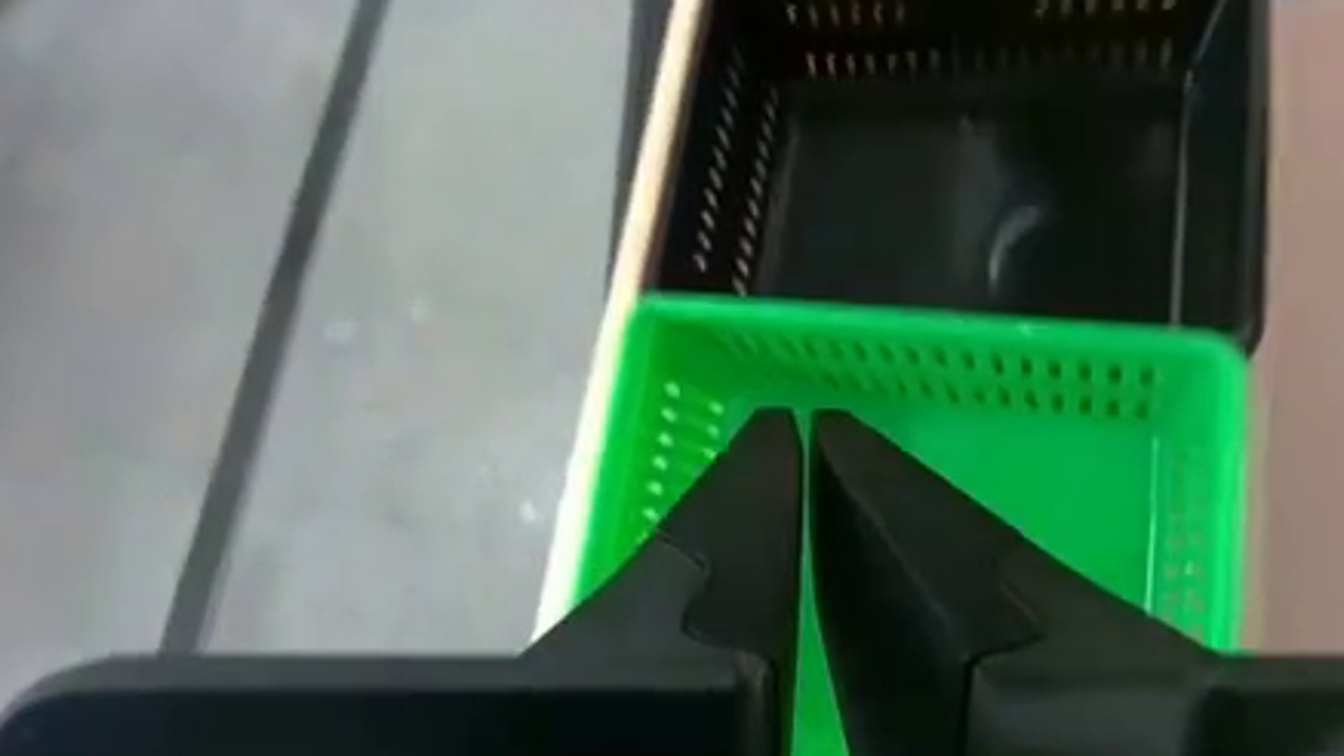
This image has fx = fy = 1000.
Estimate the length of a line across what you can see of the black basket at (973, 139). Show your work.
Real span ~ 16.8 cm
Edge pixels: (690, 92), (1266, 148)
Span in pixels = sqrt((1266 - 690)**2 + (148 - 92)**2) = 579 px
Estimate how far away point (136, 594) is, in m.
1.510
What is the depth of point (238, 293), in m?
1.634
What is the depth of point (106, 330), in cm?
174.0
